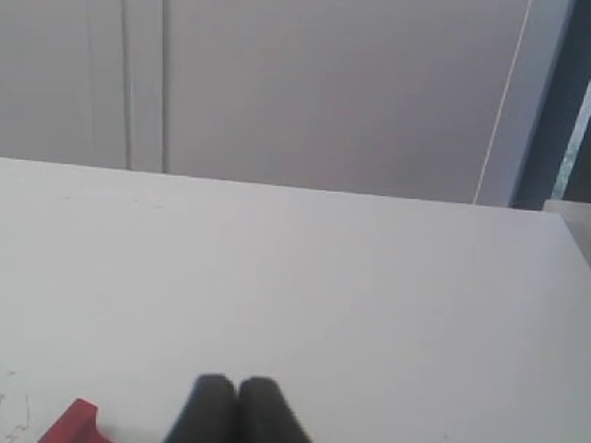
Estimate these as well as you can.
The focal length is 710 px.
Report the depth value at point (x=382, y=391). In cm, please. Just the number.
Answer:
52.3
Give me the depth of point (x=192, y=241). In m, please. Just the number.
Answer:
0.664
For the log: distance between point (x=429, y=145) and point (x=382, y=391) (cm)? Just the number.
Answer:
61.5
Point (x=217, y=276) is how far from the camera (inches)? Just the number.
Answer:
24.5
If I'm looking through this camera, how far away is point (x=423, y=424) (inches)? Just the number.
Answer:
19.7
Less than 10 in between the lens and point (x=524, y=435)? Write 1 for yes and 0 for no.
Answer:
0
